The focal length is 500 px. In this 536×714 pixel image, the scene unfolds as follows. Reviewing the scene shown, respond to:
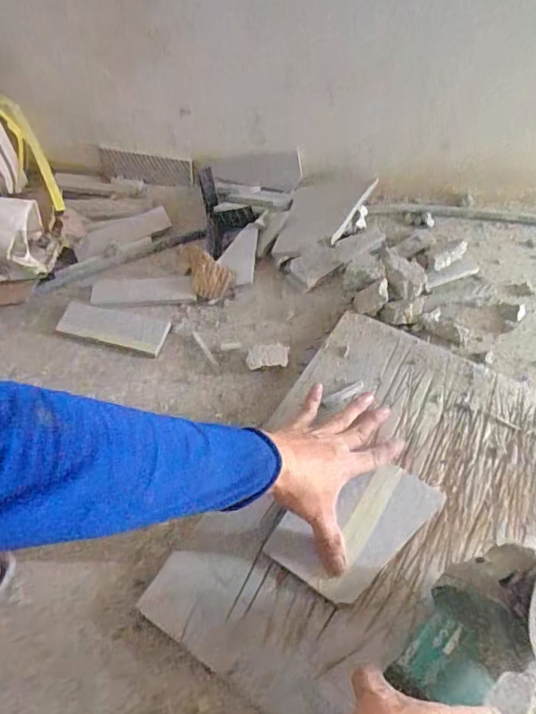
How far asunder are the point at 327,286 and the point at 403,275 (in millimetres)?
102

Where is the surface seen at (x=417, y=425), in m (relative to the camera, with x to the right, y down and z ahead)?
(0.169, 0.077, 0.559)

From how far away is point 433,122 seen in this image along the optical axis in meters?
0.674

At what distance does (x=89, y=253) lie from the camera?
0.758 meters

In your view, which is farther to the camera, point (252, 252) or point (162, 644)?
point (252, 252)

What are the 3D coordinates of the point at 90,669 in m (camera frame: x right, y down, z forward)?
(-0.165, 0.290, 0.460)

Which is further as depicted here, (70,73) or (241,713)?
(70,73)

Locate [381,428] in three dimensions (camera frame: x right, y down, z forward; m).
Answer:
(0.125, 0.079, 0.543)

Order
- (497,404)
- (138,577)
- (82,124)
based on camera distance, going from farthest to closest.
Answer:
1. (82,124)
2. (497,404)
3. (138,577)

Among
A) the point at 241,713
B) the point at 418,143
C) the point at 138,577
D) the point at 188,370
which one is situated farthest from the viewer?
the point at 418,143

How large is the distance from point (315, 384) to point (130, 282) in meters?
0.321

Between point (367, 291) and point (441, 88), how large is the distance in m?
0.270

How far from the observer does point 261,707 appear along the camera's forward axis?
1.414ft

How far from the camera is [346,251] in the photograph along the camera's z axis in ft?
2.327

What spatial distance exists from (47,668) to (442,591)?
1.208 feet

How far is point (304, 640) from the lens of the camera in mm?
448

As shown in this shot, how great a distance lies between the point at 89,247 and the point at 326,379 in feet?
1.412

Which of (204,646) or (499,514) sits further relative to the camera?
(499,514)

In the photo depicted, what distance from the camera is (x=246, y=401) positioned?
611 mm

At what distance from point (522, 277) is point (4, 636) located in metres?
0.754

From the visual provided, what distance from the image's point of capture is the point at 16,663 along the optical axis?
18.45 inches

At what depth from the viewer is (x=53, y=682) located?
17.99 inches

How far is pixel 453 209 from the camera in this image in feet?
2.526
